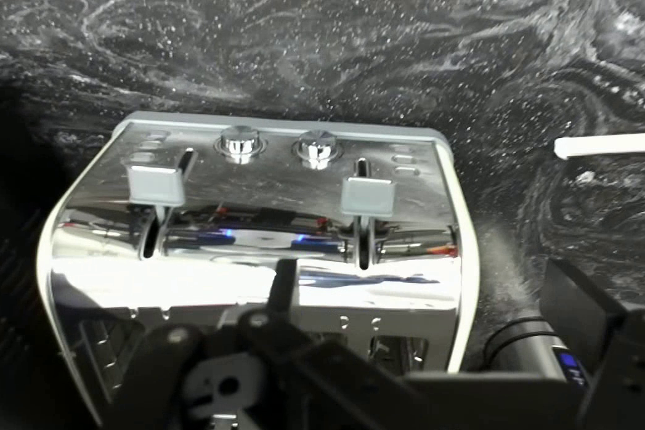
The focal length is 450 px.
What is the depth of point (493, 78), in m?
0.355
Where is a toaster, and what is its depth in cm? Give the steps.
Location: (211, 196)
Opposite edges: (37, 279), (469, 216)
Size in the image = √((469 - 37)² + (279 - 216)²) = 437 px
True size ≈ 26.3 cm
Distance from the camera = focal length × true size / size in the image = 450 × 26.3 / 437 = 27.1 cm
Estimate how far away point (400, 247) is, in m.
0.272
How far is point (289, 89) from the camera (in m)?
0.363
